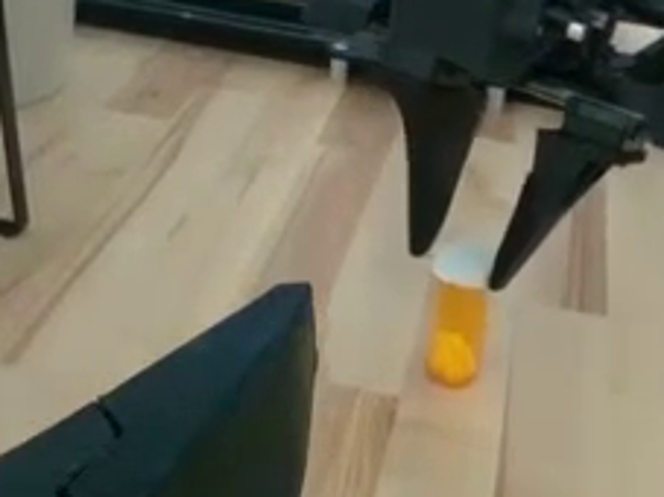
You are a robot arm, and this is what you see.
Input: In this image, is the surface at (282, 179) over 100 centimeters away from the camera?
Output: nope
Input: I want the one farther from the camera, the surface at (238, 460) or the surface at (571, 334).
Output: surface at (571, 334)
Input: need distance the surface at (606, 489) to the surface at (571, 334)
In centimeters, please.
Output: 9.2
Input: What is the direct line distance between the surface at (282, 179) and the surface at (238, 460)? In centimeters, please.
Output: 45.9
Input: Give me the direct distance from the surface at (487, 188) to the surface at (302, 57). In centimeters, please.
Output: 18.7
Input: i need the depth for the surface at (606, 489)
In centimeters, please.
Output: 36.9
